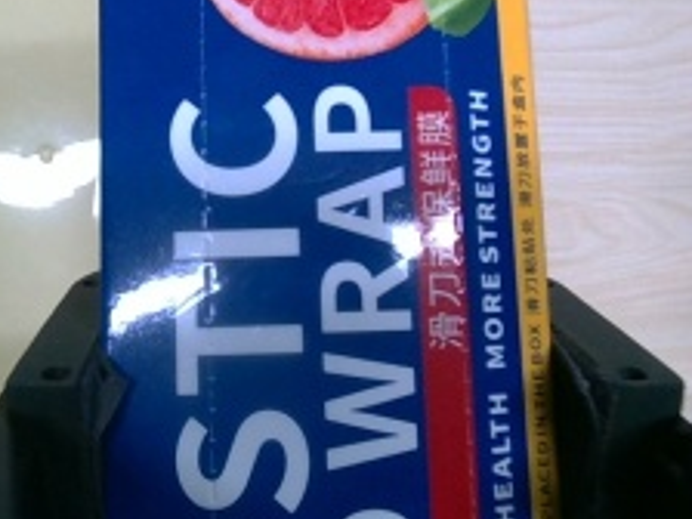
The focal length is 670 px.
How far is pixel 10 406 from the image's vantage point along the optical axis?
0.221 ft

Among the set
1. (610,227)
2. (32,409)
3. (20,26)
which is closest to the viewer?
(32,409)

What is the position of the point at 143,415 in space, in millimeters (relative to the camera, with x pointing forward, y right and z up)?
(77, -24, -19)

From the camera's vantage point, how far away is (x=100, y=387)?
7.5cm

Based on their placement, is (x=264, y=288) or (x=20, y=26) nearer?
(x=264, y=288)

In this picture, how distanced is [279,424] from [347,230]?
2.5 centimetres

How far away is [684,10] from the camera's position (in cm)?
45.8

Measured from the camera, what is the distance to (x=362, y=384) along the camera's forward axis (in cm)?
8.1

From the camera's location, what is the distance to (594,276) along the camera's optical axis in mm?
435

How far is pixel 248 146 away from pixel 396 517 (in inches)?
1.88

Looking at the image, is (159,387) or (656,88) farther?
(656,88)

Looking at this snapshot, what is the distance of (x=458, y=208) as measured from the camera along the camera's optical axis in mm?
86

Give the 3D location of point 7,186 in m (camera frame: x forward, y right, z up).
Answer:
(0.319, -0.171, 0.037)

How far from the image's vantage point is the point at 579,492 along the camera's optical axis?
0.081m

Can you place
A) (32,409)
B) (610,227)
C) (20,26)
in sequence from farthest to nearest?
(610,227) > (20,26) > (32,409)

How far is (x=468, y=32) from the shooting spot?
89 mm

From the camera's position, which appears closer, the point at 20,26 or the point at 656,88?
the point at 20,26

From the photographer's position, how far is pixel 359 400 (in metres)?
0.081

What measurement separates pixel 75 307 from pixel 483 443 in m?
0.055

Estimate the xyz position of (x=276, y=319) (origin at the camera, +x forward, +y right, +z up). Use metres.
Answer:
(0.080, -0.009, -0.007)

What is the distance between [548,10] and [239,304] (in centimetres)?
40.0

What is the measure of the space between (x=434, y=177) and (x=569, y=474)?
3.9 cm

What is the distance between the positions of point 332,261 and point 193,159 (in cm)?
2.1
